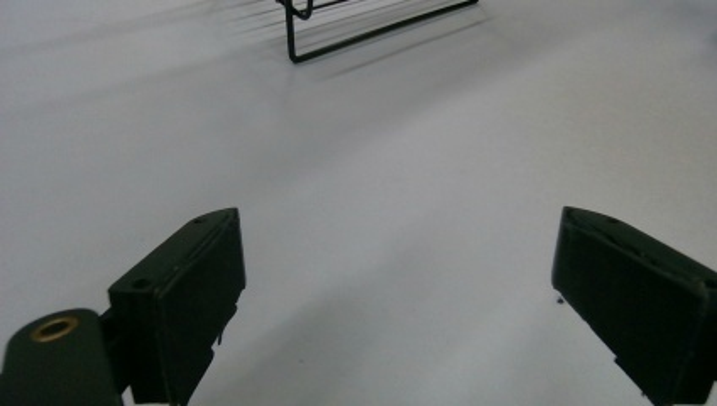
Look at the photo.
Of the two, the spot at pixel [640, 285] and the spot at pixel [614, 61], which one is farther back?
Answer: The spot at pixel [614, 61]
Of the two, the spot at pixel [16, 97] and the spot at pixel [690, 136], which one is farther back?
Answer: The spot at pixel [690, 136]
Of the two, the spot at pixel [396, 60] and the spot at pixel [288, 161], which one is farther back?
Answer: The spot at pixel [396, 60]
